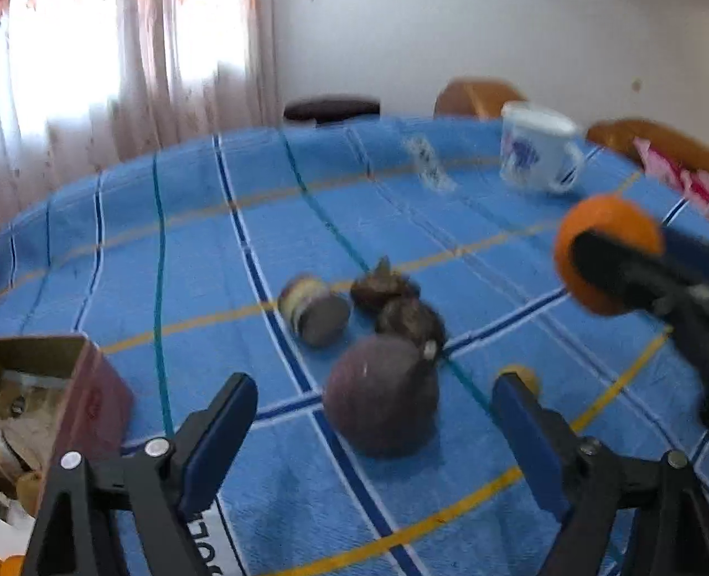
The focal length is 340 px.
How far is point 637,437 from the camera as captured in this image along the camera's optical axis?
4.83 inches

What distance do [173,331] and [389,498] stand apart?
6.55 inches

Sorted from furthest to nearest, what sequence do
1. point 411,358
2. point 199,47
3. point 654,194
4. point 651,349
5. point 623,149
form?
point 623,149, point 199,47, point 654,194, point 651,349, point 411,358

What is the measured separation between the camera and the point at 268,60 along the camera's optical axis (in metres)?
1.889

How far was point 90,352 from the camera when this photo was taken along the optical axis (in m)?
0.130

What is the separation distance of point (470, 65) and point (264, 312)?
2469 mm

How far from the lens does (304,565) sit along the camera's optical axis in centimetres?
10.0

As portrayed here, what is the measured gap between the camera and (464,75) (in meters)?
1.960

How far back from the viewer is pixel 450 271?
0.796ft

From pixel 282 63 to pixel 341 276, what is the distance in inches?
98.84

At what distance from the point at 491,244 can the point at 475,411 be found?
161 millimetres

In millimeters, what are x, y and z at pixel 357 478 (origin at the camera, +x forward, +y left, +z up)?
(133, 0, -84)

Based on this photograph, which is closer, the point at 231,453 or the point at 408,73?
the point at 231,453

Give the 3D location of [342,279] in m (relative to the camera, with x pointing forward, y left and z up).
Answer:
(0.241, 0.008, 0.006)

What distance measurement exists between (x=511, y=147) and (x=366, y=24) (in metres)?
2.238

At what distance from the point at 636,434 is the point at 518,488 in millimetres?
81

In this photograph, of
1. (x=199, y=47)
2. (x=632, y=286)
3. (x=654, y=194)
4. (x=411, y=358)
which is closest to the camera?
(x=632, y=286)

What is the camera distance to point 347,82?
6.969ft

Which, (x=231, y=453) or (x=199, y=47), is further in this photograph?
(x=199, y=47)

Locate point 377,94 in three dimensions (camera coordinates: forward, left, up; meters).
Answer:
(2.156, -0.148, 1.399)

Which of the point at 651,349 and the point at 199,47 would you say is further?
the point at 199,47

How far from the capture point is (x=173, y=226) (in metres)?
0.307

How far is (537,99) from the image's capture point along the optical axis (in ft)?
6.379
